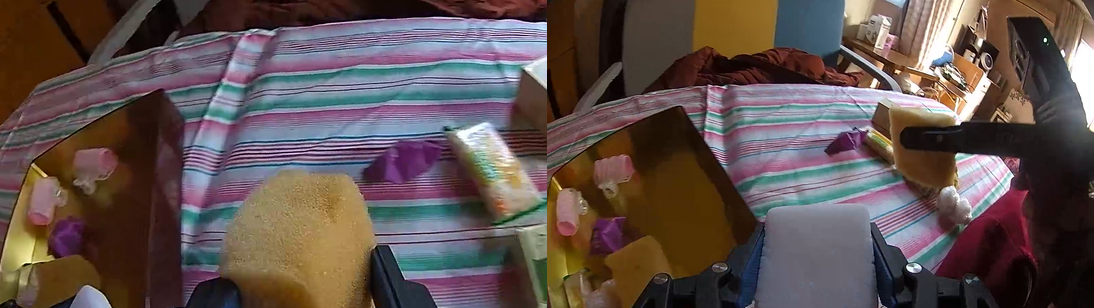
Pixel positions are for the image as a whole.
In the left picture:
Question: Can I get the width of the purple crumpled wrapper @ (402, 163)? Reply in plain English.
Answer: A grasp on the purple crumpled wrapper @ (402, 163) requires a jaw opening of about 34 millimeters.

